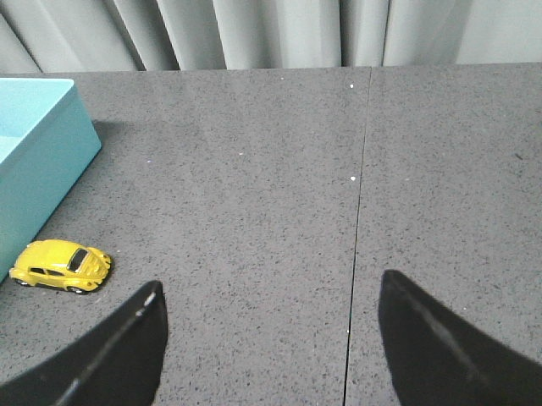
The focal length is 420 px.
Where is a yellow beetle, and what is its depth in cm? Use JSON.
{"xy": [72, 266], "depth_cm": 41.0}
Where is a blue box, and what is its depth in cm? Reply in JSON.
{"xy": [49, 141], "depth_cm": 48.1}
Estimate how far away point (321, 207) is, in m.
0.455
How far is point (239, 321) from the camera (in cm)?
37.9
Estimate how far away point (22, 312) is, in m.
0.422
